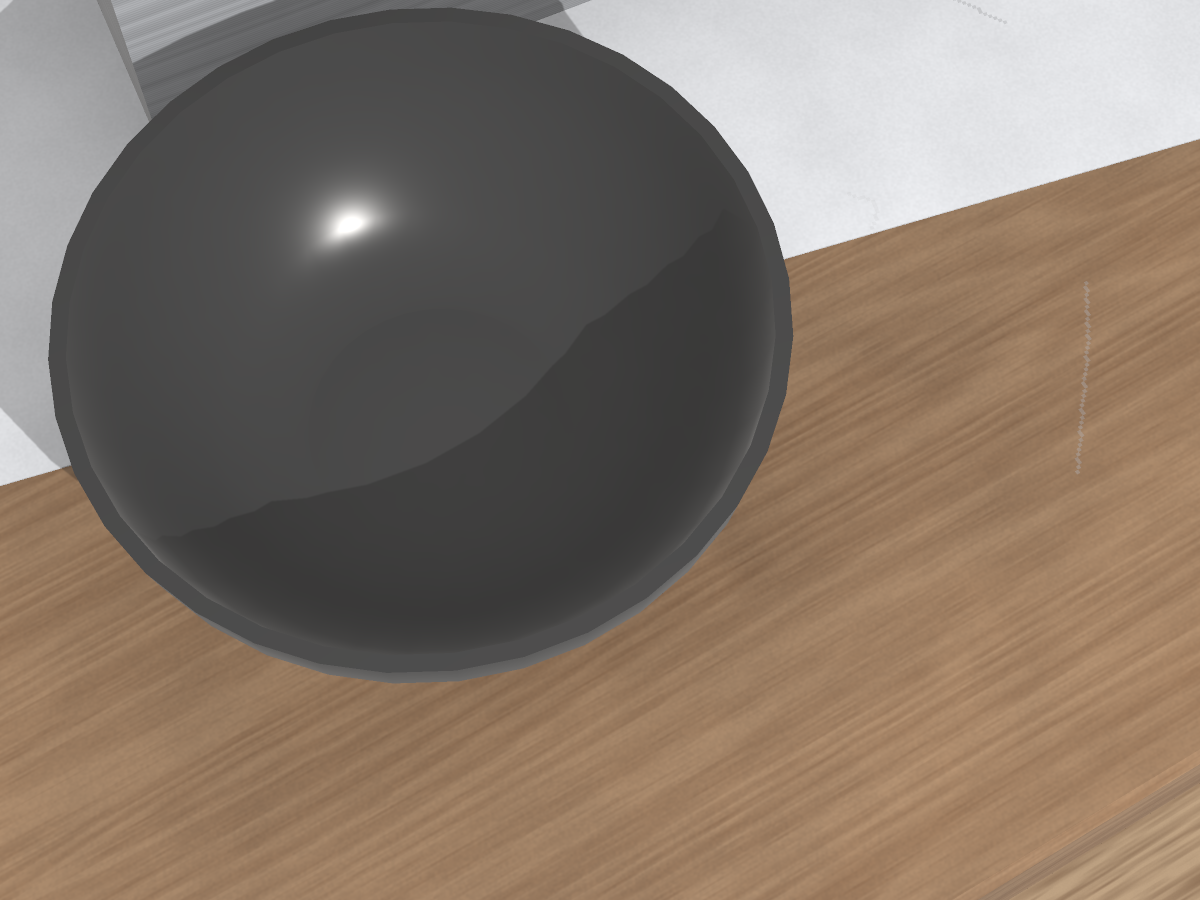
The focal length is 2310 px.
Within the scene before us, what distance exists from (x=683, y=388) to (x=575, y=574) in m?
0.04

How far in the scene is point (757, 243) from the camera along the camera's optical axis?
1.322 feet

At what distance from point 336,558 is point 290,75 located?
0.291 ft

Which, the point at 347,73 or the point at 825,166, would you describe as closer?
the point at 347,73

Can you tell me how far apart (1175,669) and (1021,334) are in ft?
0.23

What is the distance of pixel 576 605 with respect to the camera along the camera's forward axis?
405 millimetres

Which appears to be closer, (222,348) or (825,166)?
(222,348)

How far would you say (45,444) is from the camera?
43.8 centimetres

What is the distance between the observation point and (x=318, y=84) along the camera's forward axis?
42.7 centimetres

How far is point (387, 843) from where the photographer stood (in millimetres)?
407

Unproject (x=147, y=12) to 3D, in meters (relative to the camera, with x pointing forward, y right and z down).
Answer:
(0.420, -0.082, -0.079)

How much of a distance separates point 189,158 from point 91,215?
25mm

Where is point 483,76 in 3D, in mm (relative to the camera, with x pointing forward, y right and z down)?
(430, -22, -69)

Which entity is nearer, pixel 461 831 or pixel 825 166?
pixel 461 831

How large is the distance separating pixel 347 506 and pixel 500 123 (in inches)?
3.06

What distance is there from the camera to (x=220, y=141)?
42.4 cm

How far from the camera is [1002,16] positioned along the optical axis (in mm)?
476

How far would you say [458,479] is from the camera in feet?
1.41

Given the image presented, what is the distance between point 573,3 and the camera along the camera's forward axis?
476 millimetres

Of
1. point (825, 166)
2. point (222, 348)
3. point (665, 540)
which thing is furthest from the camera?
point (825, 166)

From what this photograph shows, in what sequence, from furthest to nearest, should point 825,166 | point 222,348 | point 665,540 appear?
point 825,166 > point 222,348 > point 665,540

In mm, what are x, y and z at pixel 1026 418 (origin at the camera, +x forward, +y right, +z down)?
(440, 81, -6)

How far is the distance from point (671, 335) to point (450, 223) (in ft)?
0.17
